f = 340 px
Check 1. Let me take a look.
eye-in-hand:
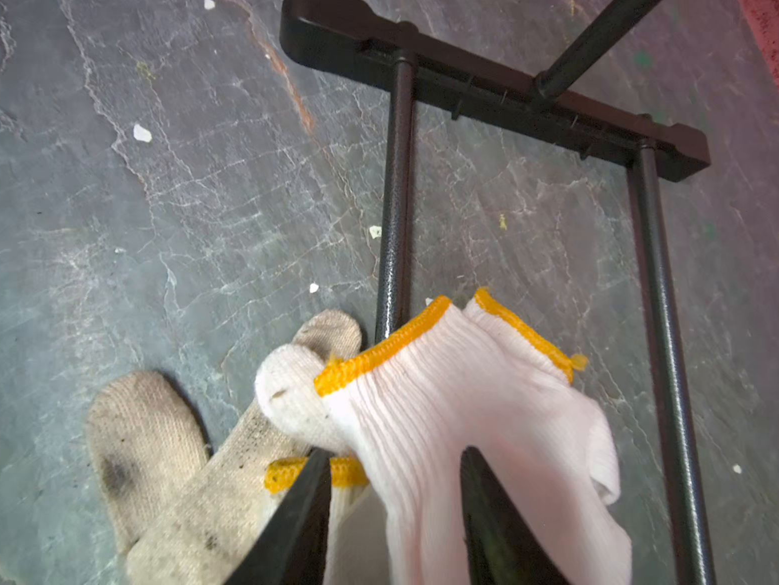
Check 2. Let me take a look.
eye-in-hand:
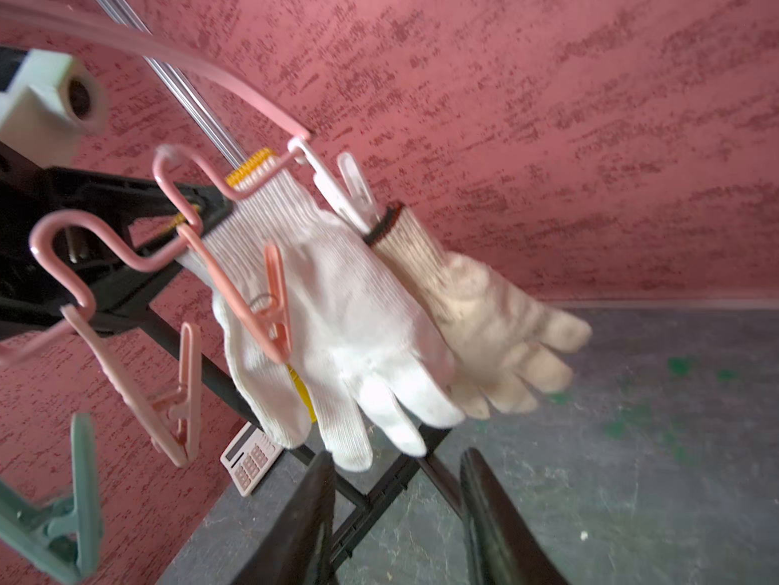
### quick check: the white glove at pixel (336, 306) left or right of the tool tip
Left, judging by the image.

